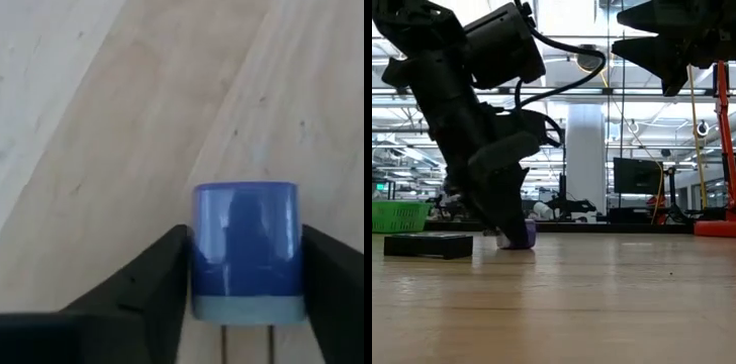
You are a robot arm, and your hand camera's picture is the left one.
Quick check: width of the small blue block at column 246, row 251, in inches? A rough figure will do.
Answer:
Approximately 1 in
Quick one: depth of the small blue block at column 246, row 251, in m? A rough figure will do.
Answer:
Approximately 0.09 m
